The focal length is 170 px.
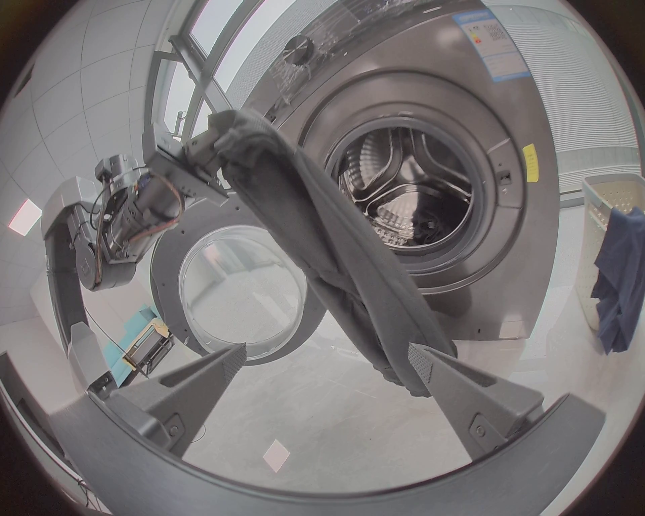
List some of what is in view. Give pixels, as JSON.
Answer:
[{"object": "hanging garment", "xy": [336, 248]}]

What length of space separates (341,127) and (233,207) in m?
0.259

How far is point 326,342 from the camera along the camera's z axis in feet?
2.366

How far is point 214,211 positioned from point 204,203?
0.028 meters

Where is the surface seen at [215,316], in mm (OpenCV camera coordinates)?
(-252, 139, 355)

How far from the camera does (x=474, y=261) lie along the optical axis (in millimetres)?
271

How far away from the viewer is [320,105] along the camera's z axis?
0.798ft

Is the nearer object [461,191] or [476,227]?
[476,227]

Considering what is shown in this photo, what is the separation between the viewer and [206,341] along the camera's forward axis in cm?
34.9

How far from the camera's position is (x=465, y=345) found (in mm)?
394

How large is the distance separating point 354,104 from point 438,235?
360 millimetres

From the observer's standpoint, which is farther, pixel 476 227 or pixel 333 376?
pixel 333 376

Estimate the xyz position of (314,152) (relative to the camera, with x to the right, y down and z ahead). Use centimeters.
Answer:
(-1.8, -21.0, 31.7)

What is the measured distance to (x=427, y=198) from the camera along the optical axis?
503mm

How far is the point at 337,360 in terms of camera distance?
610mm

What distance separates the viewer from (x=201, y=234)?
31.6cm

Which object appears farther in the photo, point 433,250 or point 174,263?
point 433,250

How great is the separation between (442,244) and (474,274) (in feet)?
0.318
